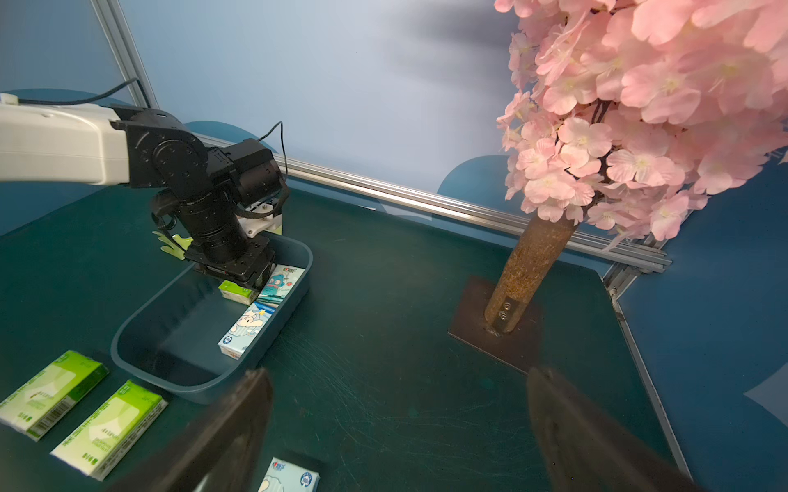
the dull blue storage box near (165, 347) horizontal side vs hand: Left.
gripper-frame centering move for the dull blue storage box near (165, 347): Left 32.1 cm, then down 21.8 cm.
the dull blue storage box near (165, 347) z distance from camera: 38.5 cm.
